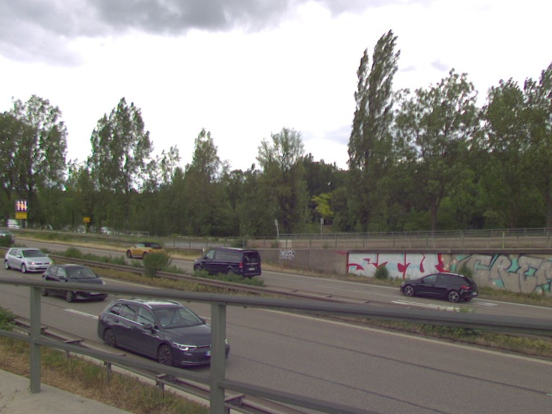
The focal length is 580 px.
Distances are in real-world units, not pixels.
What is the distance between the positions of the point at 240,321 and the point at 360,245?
27.4 meters

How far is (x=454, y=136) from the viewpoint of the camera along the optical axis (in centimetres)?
4438

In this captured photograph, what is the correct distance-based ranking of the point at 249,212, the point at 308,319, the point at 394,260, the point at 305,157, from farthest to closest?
the point at 249,212
the point at 305,157
the point at 394,260
the point at 308,319

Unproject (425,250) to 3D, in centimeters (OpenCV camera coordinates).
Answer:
(1137, 321, 4354)

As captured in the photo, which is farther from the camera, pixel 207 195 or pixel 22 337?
pixel 207 195

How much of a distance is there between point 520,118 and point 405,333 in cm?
2292

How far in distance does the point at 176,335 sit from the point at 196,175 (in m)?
58.5

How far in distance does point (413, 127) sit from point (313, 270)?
13.2 m

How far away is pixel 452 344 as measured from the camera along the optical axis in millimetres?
19116

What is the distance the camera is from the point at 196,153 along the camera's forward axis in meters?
77.2

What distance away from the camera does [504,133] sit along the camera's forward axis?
39.9 meters

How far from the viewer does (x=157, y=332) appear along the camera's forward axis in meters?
15.3

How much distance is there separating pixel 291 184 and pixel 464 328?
45.8 meters

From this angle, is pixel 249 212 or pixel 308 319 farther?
pixel 249 212

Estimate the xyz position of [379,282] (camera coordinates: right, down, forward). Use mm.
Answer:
(6822, 4835, 37767)

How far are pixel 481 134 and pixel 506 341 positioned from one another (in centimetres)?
2776

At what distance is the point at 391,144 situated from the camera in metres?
47.6

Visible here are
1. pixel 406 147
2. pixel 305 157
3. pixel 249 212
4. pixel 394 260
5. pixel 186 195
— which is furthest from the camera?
pixel 186 195

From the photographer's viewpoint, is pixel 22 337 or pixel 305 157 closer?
pixel 22 337

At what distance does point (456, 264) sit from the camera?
116 feet

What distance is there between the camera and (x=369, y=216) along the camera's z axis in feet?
187

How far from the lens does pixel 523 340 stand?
18.1 m

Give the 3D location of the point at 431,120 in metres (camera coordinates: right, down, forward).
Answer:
(11.76, -6.32, 43.60)
